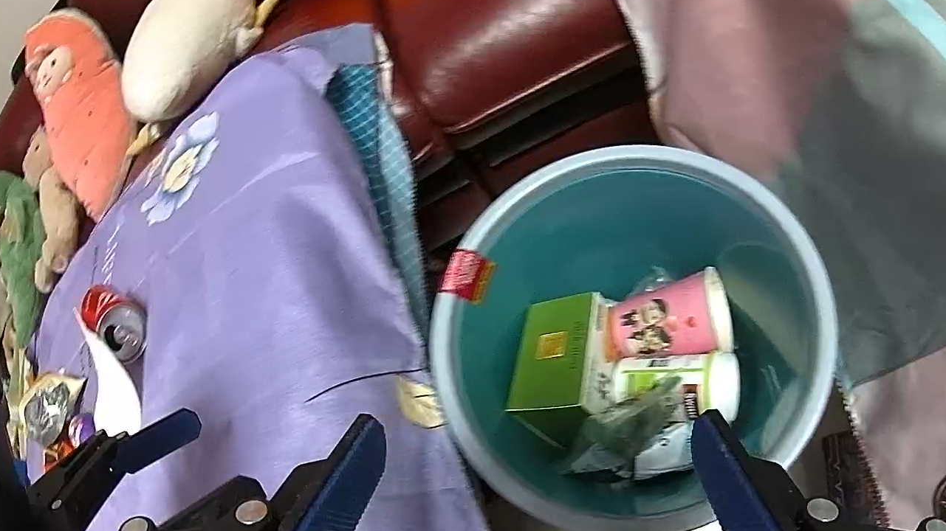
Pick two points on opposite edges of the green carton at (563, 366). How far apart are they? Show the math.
True span ≈ 7.2 cm
Endpoints: (517, 357), (612, 377)
Span in the image = √((612 − 517)² + (377 − 357)²) = 97 px
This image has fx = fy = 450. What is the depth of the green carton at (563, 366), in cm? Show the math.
Distance = focal length × true span / span in the image = 450 × 7.2 / 97 = 33.4 cm
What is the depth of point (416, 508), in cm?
22.6
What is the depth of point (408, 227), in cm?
38.9
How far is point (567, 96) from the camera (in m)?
0.501
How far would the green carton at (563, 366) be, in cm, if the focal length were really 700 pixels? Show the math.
Distance = focal length × true span / span in the image = 700 × 7.2 / 97 = 52.0 cm
